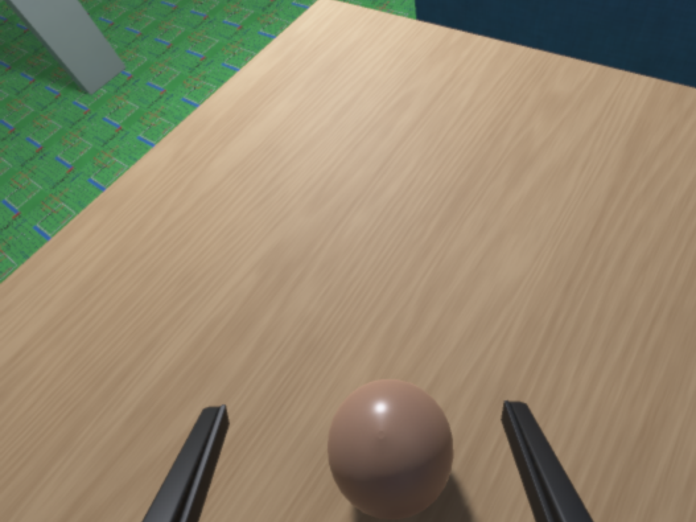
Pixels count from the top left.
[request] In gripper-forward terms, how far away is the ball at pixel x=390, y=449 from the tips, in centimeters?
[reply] The approach-axis offset between the TCP and the ball at pixel x=390, y=449 is 3.3 cm.
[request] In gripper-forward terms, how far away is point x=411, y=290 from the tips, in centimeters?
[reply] The approach-axis offset between the TCP and point x=411, y=290 is 14.2 cm.
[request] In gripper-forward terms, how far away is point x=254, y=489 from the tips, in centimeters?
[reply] The approach-axis offset between the TCP and point x=254, y=489 is 6.0 cm.
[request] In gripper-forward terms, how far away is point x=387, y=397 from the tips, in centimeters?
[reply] The approach-axis offset between the TCP and point x=387, y=397 is 5.3 cm.
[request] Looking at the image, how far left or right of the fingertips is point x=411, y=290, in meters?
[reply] Seen from the wrist camera, point x=411, y=290 is offset from the fingertips by 0.029 m right.
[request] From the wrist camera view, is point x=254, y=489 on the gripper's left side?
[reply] Yes.
